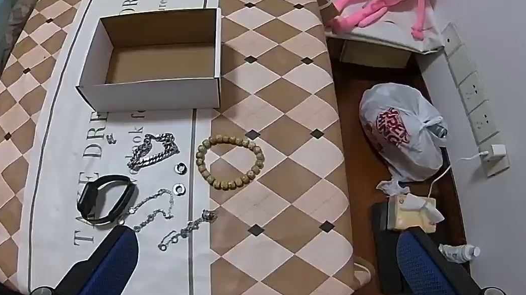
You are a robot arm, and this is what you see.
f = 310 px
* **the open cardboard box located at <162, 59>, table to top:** 6.8 cm
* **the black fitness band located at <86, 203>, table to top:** 2.9 cm
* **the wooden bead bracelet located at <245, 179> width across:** 8.0 cm
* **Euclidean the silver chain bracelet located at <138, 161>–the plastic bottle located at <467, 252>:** 77.0 cm
